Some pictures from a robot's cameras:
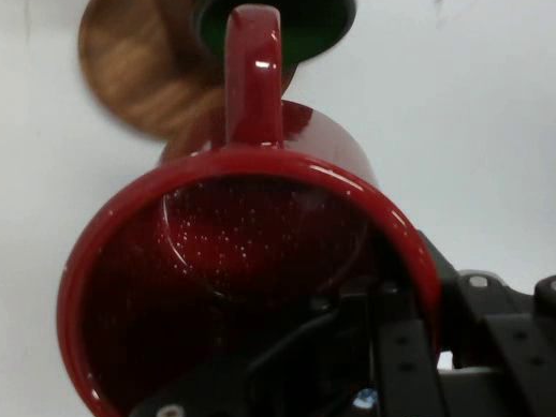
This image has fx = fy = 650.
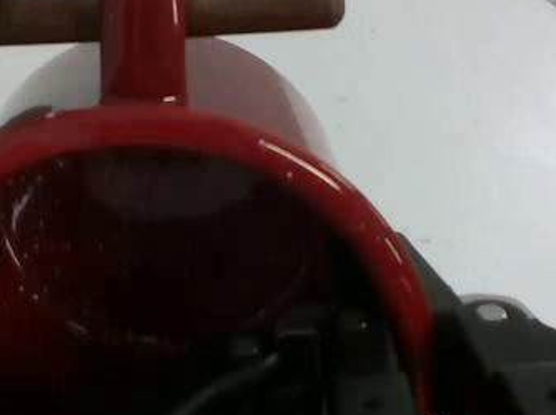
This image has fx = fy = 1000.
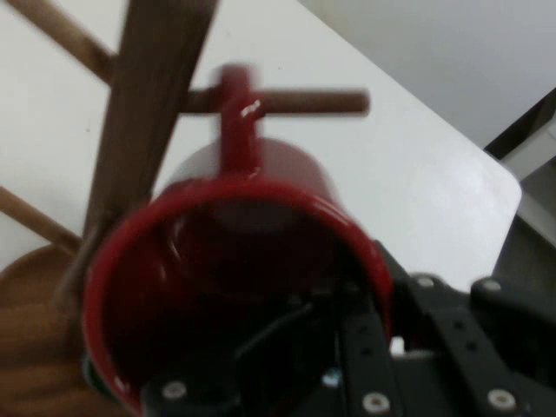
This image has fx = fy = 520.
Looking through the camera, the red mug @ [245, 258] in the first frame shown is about 22.6 centimeters away.
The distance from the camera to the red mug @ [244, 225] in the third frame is 22.5 centimeters.
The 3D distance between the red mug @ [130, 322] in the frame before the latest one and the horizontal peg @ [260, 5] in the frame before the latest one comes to 8.9 centimeters.
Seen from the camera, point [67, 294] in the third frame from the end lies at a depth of 15.6 centimeters.
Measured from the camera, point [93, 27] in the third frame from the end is 43.3 centimeters away.
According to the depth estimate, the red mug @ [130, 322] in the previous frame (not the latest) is 22.6 centimeters from the camera.
